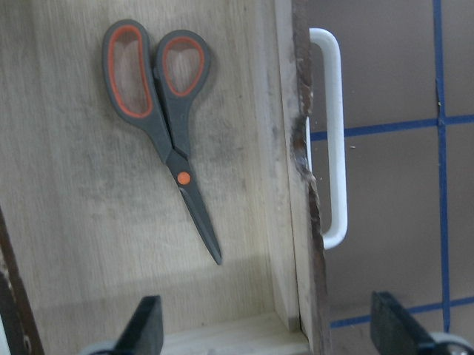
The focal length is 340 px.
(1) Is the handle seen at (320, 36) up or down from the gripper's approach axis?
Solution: Up.
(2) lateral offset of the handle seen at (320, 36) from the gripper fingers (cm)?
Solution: Right: 4.4 cm.
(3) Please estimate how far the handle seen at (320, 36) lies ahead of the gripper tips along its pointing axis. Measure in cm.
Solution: 9.5 cm.
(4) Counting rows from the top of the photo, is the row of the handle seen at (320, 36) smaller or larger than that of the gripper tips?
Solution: Smaller.
